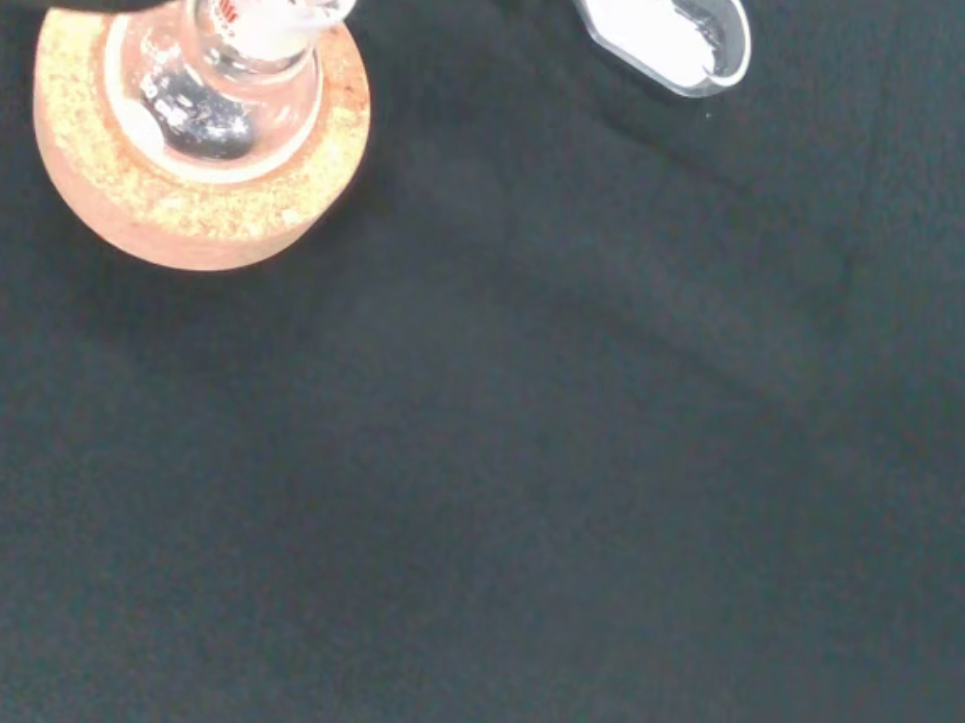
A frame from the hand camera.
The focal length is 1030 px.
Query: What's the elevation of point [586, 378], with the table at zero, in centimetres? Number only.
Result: 0.0
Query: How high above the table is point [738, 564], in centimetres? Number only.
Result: 0.0
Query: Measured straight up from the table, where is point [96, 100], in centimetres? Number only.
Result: 3.1
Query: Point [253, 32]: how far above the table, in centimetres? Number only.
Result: 7.5
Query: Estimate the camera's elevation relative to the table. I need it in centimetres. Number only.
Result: 26.4
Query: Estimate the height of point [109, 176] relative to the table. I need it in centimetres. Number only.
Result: 2.9
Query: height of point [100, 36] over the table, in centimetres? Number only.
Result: 3.1
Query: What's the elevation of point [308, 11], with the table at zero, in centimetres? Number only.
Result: 8.5
